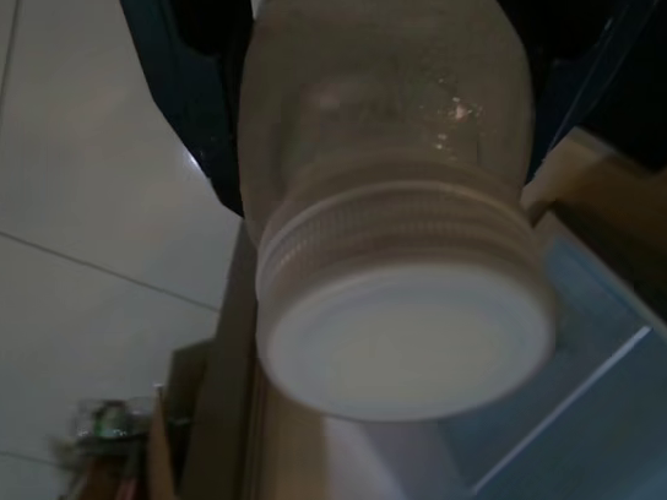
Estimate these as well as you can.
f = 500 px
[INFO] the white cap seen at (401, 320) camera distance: 2.5 inches
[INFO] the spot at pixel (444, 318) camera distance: 2.5 inches
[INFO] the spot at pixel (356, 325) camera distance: 2.5 inches
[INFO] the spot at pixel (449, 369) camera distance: 2.8 inches
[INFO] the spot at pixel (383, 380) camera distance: 2.7 inches
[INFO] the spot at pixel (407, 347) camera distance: 2.7 inches
